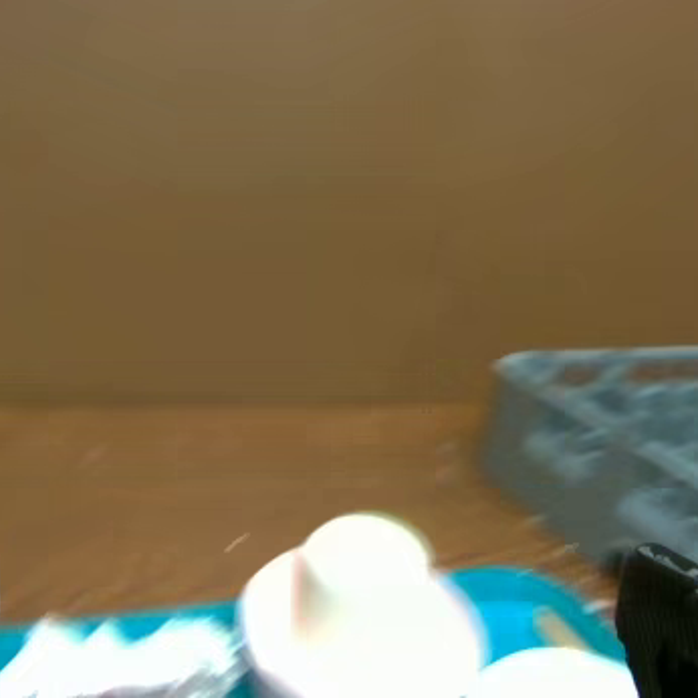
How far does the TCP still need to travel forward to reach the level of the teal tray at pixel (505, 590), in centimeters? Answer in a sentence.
The teal tray at pixel (505, 590) lies ahead of the gripper tips, along the gripper axis, by 24.3 centimeters.
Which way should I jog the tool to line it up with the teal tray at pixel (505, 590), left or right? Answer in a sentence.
To center on the teal tray at pixel (505, 590), the arm must translate right.
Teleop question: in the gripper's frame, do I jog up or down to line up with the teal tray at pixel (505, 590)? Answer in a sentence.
For pointing at the teal tray at pixel (505, 590), the required vertical shift in the gripper's frame is down.
